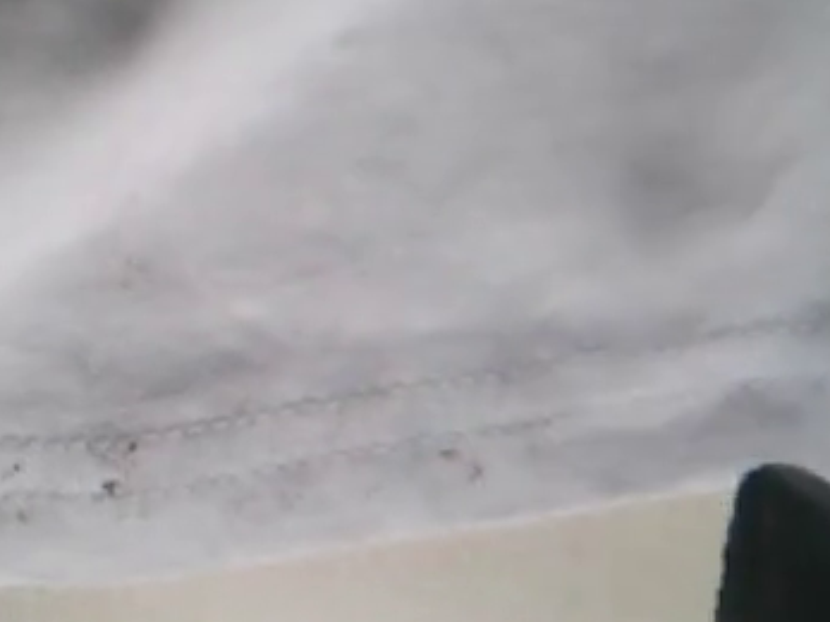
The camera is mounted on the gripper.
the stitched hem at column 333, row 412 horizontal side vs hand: right
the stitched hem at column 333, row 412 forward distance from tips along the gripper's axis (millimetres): 30
